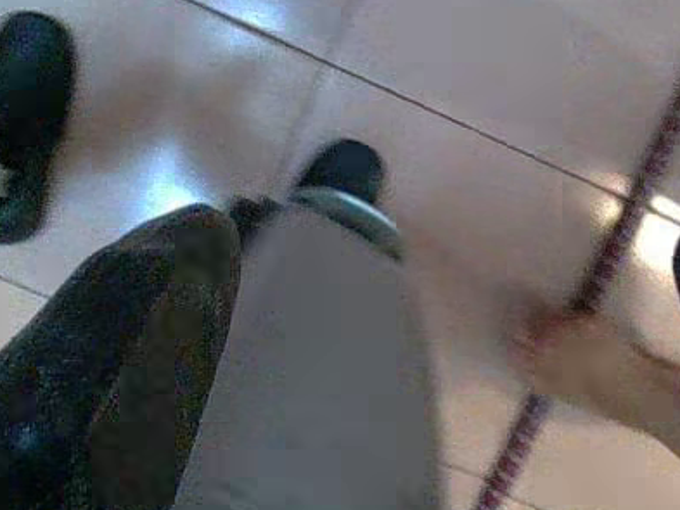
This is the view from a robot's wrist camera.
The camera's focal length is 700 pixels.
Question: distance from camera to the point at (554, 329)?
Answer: 64.8 centimetres

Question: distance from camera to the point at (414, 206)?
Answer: 62.8 centimetres

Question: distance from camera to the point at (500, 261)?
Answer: 63.7 centimetres

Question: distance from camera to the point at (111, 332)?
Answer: 6.8 centimetres

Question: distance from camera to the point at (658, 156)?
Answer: 61.4 centimetres

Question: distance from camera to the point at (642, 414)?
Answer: 62.1 centimetres

